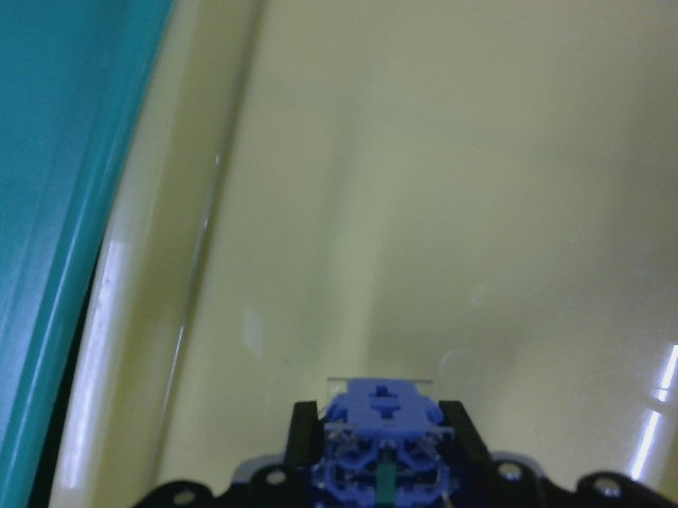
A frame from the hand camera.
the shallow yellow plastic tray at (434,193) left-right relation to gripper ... right
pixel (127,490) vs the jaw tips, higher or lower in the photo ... lower
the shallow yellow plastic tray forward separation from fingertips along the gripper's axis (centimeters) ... 4
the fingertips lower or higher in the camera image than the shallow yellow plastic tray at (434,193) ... lower
